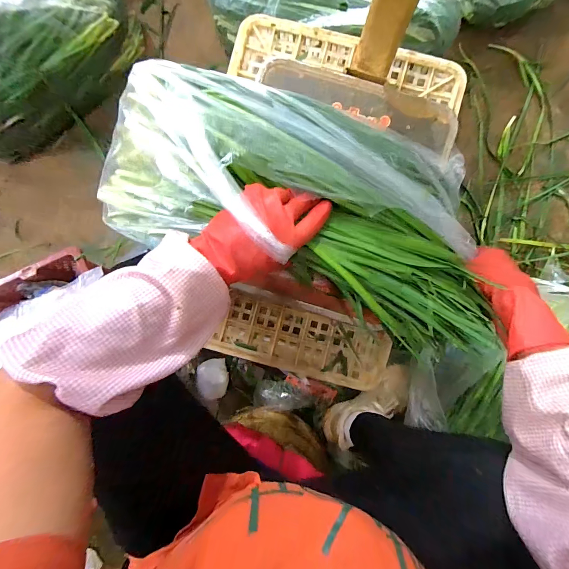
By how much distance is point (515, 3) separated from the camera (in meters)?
0.56

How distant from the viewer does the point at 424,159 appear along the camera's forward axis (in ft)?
1.26

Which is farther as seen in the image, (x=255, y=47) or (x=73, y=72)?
(x=73, y=72)

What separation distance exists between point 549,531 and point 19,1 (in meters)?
0.95

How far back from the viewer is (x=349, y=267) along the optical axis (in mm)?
323

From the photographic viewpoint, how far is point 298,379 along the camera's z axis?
0.66m

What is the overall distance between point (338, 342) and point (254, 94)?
38.1cm

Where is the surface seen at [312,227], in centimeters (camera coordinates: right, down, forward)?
(3.0, -6.1, 32.1)

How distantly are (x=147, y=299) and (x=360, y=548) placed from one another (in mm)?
252

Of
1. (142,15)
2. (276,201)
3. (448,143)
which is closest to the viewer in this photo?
(276,201)

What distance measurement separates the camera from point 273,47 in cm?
50.8

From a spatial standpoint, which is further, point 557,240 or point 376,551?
point 557,240

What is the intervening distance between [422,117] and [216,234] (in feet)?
1.09

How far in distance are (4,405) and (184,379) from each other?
0.47 meters

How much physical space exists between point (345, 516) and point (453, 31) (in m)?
0.70

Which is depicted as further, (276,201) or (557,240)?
(557,240)

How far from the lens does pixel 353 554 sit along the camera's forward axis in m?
0.21

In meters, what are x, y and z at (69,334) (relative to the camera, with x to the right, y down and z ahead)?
(-0.169, 0.039, 0.237)

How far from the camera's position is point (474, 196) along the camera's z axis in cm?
65.2

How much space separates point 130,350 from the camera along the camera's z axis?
25.9 centimetres

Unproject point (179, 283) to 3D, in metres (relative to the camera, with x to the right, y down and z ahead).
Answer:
(-0.093, -0.001, 0.268)

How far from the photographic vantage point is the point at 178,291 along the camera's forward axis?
0.27 meters

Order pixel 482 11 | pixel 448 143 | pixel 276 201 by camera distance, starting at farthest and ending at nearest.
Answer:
pixel 482 11
pixel 448 143
pixel 276 201
